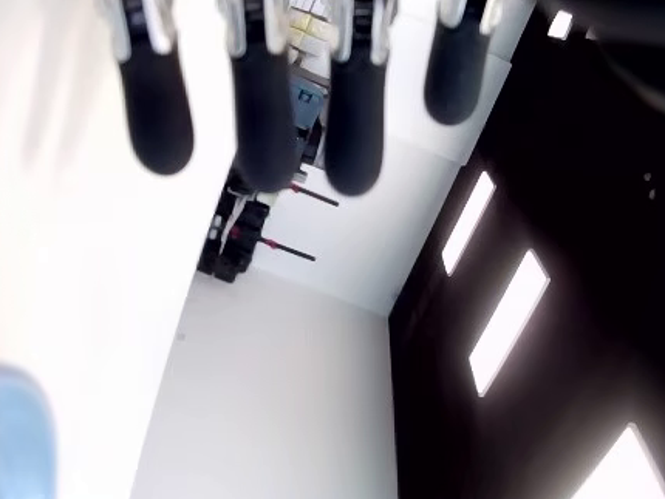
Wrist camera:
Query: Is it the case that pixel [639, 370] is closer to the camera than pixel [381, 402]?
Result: yes
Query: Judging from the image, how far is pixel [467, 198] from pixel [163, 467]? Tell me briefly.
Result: distance from pixel [467, 198] to pixel [163, 467] is roughly 2.44 meters
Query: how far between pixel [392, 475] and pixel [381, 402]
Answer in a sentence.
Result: Pixel [381, 402] lies at a distance from pixel [392, 475] of about 0.53 meters.
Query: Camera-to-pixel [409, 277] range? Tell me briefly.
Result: Pixel [409, 277] appears at a camera distance of 4.31 meters.
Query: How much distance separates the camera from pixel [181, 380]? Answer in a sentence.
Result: The distance between the camera and pixel [181, 380] comes out to 3.20 meters.
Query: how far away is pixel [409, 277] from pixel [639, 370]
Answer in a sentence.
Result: A straight line from pixel [639, 370] to pixel [409, 277] would be 2.18 meters long.
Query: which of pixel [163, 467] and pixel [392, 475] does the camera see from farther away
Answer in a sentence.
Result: Between pixel [163, 467] and pixel [392, 475], the one lying at greater depth is pixel [392, 475].
